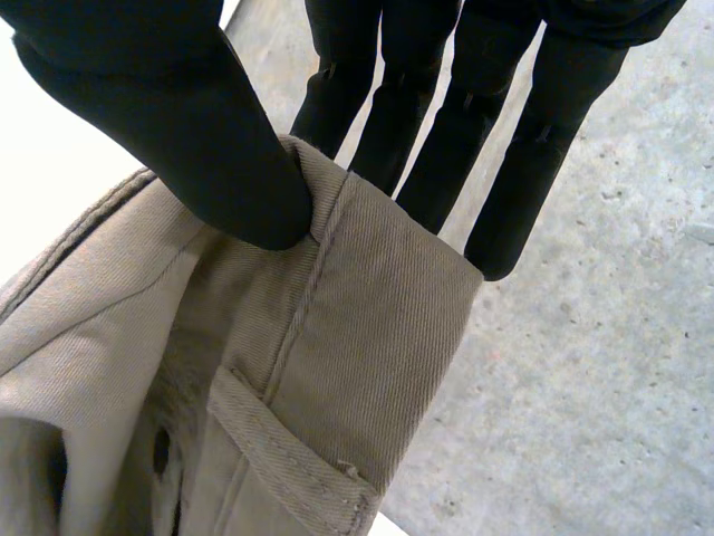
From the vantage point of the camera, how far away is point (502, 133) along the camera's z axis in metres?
0.654

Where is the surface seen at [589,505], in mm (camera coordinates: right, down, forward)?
(308, 314, 567)

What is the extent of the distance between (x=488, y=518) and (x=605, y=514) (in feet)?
0.488

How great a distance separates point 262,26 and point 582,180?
2.077 feet

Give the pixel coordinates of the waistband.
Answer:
[368,280]

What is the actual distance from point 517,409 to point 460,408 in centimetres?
7.8

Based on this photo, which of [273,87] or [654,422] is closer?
[654,422]

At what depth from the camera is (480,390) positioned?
0.627 m

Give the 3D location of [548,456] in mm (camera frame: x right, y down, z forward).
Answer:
(263, 258, 587)

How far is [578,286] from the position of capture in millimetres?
597

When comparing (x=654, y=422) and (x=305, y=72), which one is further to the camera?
(x=305, y=72)

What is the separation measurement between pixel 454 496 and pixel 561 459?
159 mm

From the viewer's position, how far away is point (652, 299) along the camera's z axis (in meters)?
0.569

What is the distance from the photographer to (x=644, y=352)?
0.565 metres

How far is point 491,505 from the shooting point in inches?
24.04

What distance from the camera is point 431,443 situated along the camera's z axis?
647 millimetres

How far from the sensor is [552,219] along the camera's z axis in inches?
24.27
